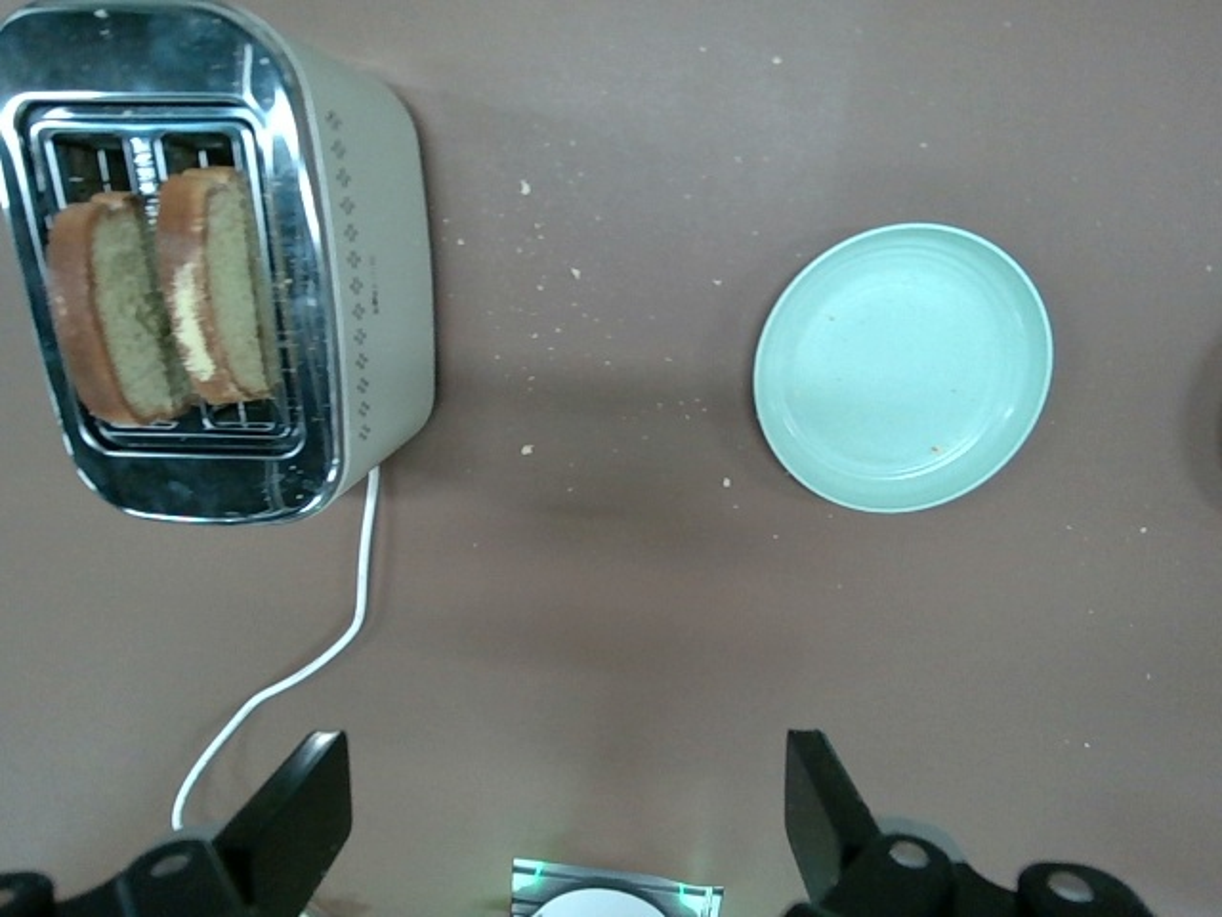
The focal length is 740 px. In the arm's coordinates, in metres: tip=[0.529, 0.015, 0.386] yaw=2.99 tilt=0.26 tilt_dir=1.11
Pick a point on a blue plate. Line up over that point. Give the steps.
Blue plate: pixel (905, 352)
Where the gripper would land: (646, 373)
Offset right in the image ≈ 0.181 m
Offset up in the image ≈ 0.015 m
Image right, in the arm's axes = (cos(yaw), sin(yaw)) = (cos(2.99), sin(2.99)) = (-0.989, 0.151)
Image up, in the arm's axes = (-sin(yaw), cos(yaw)) = (-0.151, -0.989)
Move = offset right × image right + offset up × image up = 0.181 × (-0.989, 0.151) + 0.015 × (-0.151, -0.989) = (-0.181, 0.012) m
Target = tip + move = (0.529, 0.015) + (-0.181, 0.012) = (0.348, 0.027) m
Distance to move = √((-0.181)² + 0.012²) = 0.181 m
Lined up already (within 0.02 m)? 0.181 ≥ 0.02, so no
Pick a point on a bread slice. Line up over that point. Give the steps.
Bread slice: pixel (107, 310)
Where the gripper would land: (646, 373)
Offset right in the image ≈ -0.224 m
Offset up in the image ≈ 0.076 m
Image right, in the arm's axes = (cos(yaw), sin(yaw)) = (cos(2.99), sin(2.99)) = (-0.989, 0.151)
Image up, in the arm's axes = (-sin(yaw), cos(yaw)) = (-0.151, -0.989)
Move = offset right × image right + offset up × image up = -0.224 × (-0.989, 0.151) + 0.076 × (-0.151, -0.989) = (0.210, -0.109) m
Target = tip + move = (0.529, 0.015) + (0.210, -0.109) = (0.739, -0.094) m
Distance to move = √(0.210² + (-0.109)²) = 0.237 m
Lined up already (within 0.02 m)? 0.237 ≥ 0.02, so no
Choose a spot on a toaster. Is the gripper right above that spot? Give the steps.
Toaster: pixel (125, 94)
Where the gripper would land: (646, 373)
Offset right in the image ≈ -0.223 m
Offset up in the image ≈ 0.165 m
Image right, in the arm's axes = (cos(yaw), sin(yaw)) = (cos(2.99), sin(2.99)) = (-0.989, 0.151)
Image up, in the arm's axes = (-sin(yaw), cos(yaw)) = (-0.151, -0.989)
Move = offset right × image right + offset up × image up = -0.223 × (-0.989, 0.151) + 0.165 × (-0.151, -0.989) = (0.196, -0.197) m
Target = tip + move = (0.529, 0.015) + (0.196, -0.197) = (0.725, -0.182) m
Distance to move = √(0.196² + (-0.197)²) = 0.278 m
Lined up (within 0.02 m)? 0.278 ≥ 0.02, so no
